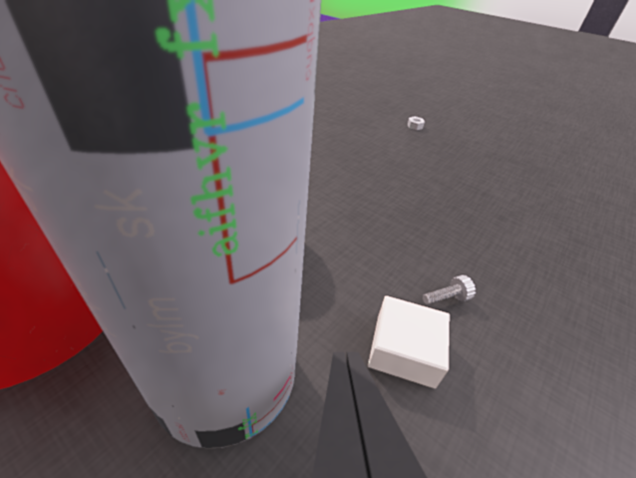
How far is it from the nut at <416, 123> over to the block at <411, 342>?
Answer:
0.242m
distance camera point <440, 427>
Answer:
0.125m
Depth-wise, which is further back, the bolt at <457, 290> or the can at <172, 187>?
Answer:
The bolt
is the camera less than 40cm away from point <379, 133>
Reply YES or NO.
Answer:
YES
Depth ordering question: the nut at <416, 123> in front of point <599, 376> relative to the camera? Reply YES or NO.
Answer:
NO
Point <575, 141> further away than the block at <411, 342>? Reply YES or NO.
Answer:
YES
